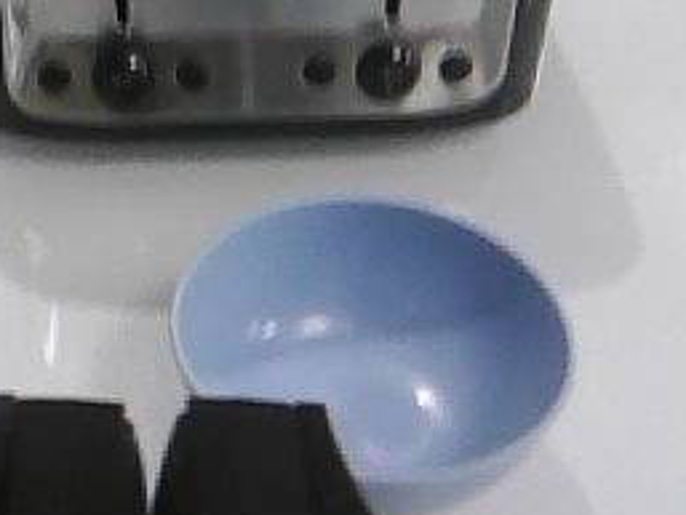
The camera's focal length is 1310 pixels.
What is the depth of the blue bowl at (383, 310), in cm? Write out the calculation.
Actual size ≈ 12.9 cm
Opposite edges: (214, 245), (543, 422)
Apparent size = √((543 − 214)² + (422 − 245)²) = 374 px
Depth = focal length × actual size / apparent size = 1310 × 12.9 / 374 = 45.2 cm
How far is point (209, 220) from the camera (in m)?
0.568
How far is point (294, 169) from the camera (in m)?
0.594
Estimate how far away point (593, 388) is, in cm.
49.3
